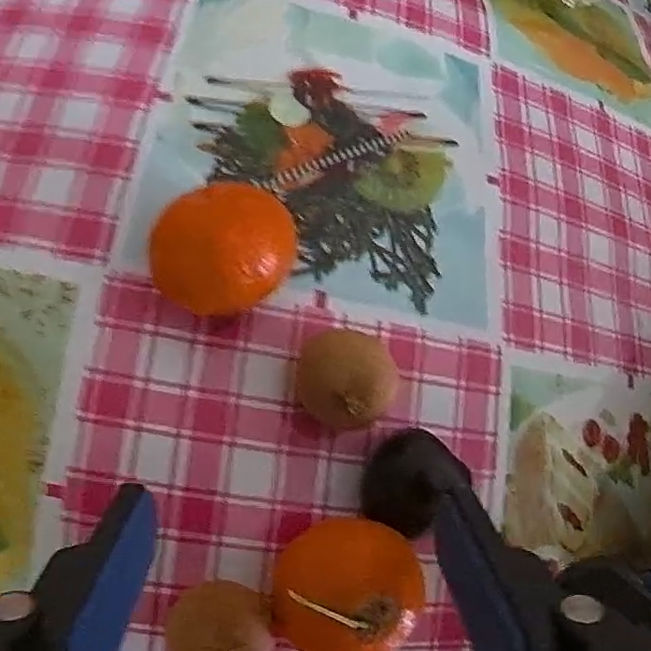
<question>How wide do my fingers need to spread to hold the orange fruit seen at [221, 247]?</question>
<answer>3.6 centimeters</answer>
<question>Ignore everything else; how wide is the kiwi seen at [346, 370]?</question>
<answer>2.5 centimeters</answer>
